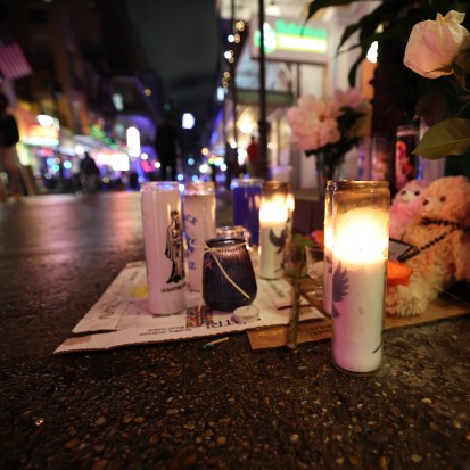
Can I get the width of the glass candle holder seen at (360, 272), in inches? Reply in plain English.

It's about 2.2 inches across.

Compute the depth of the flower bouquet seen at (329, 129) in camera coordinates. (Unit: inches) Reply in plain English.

Estimated at 33.6 inches.

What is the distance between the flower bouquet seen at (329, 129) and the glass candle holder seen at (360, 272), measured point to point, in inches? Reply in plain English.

approx 21.3 inches

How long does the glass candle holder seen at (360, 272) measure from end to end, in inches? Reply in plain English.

I'd guess 8.1 inches.

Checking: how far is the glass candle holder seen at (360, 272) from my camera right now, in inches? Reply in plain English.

Somewhere near 15.5 inches.

